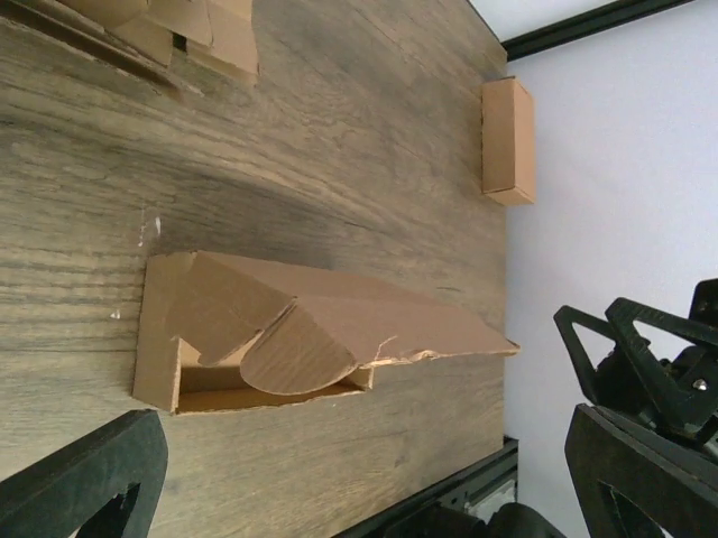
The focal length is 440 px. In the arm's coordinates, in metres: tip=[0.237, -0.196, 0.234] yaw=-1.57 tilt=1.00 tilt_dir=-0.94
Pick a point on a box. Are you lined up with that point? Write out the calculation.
Box: pixel (242, 333)
Spot straight below the gripper: (41, 360)
Error right in the picture ≈ 0.046 m
Error up in the picture ≈ 0.016 m
Picture right, in the arm's axes = (cos(yaw), sin(yaw)) = (cos(-1.57), sin(-1.57)) = (0.001, -1.000)
Picture up, in the arm's axes = (-sin(yaw), cos(yaw)) = (1.000, 0.001)
Move = error right · picture right + error up · picture up = 0.046 · (0.001, -1.000) + 0.016 · (1.000, 0.001) = (0.016, -0.046) m
New position = tip + move = (0.237, -0.196) + (0.016, -0.046) = (0.253, -0.242) m
Length of the move = √(0.016² + (-0.046)²) = 0.049 m
Lined up (within 0.02 m)? 0.049 ≥ 0.02, so no
